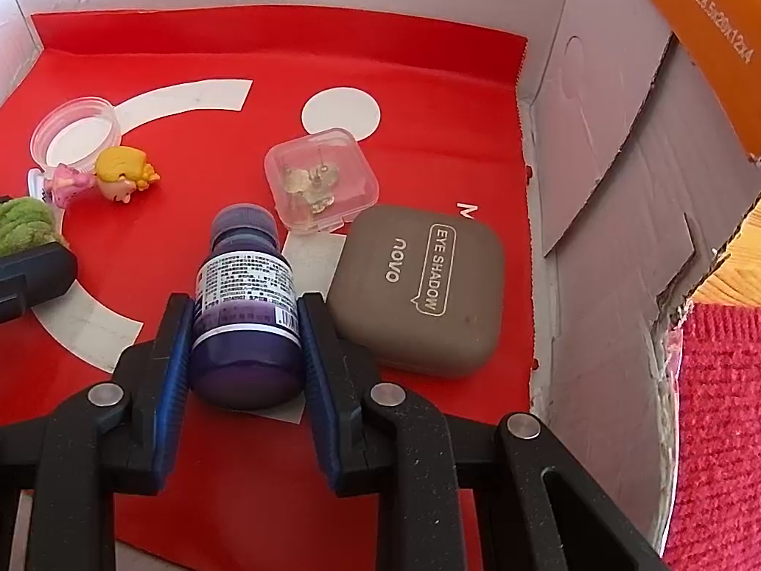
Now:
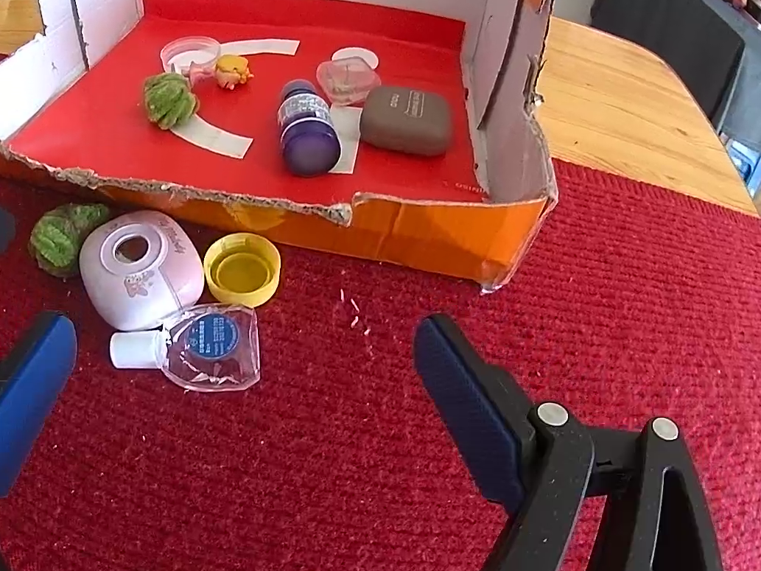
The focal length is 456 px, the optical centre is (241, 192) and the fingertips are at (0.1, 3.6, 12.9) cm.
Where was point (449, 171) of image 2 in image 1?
[484, 394]
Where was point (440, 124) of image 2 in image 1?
[479, 327]
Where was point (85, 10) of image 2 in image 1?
out of view
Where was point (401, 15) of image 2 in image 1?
[418, 26]
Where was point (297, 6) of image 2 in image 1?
[248, 22]
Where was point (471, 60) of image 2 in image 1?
[533, 96]
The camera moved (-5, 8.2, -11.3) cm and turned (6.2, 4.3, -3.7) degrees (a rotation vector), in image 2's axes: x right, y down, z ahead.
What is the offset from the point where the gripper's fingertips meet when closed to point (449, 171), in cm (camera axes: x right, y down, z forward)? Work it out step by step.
In image 1: (484, 394)
Lens distortion: too large to triangulate
Estimated depth ≈ 21.2 cm
Right of the camera ≈ 10.4 cm
Down from the camera ≈ -1.0 cm
Offset = (right, down, depth) - fingertips = (10.4, -1.0, 21.2) - (0.1, 3.6, 12.9) = (10.3, -4.6, 8.3) cm
Between the fingers? no
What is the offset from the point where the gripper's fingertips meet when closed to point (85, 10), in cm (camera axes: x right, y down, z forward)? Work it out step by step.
In image 1: out of view, so can't triangulate
Estimated depth ≈ 28.9 cm
Right of the camera ≈ -11.0 cm
Down from the camera ≈ -12.7 cm
Offset = (right, down, depth) - fingertips = (-11.0, -12.7, 28.9) - (0.1, 3.6, 12.9) = (-11.1, -16.3, 16.0) cm
Between the fingers? no
